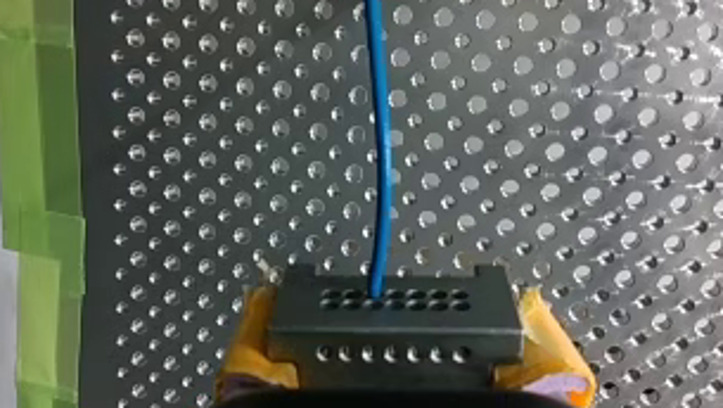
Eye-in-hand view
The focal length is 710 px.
Query: Hey, which is nearer the camera, point (17,247) or point (600,383)?
Result: Point (600,383).
Query: What's the camera's distance to the perforated metal worktop seen at (650,145)?
Result: 13.3 inches.
Query: At what distance from the camera does point (13,190) appear?
Result: 16.2 inches.
